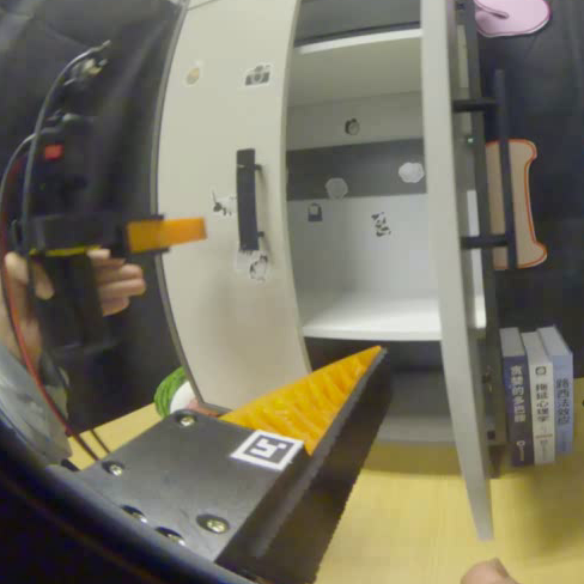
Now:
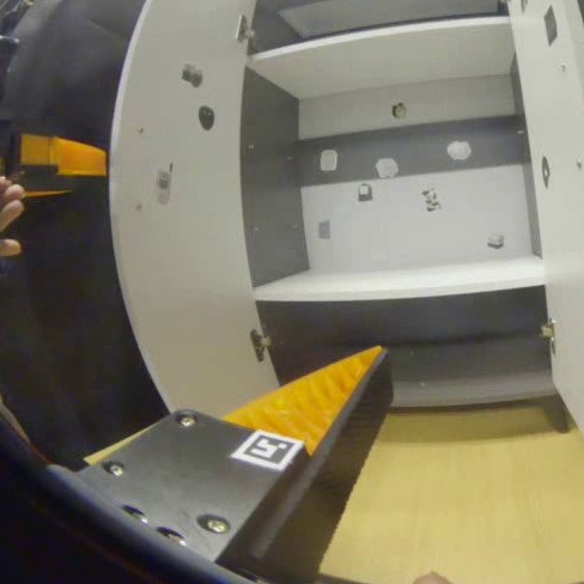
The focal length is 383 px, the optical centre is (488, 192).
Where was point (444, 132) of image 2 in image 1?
[397, 151]
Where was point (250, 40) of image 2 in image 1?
hidden
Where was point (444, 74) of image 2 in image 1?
[400, 87]
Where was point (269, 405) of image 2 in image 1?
on the gripper
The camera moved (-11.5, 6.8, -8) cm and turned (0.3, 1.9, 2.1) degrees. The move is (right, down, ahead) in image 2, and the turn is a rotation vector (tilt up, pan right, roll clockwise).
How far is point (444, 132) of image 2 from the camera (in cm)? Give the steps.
In image 1: (397, 151)
Lens distortion: too large to triangulate
Depth by eye ≈ 84.3 cm
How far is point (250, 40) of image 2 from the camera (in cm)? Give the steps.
In image 1: hidden, so can't triangulate
Depth by eye ≈ 55.9 cm
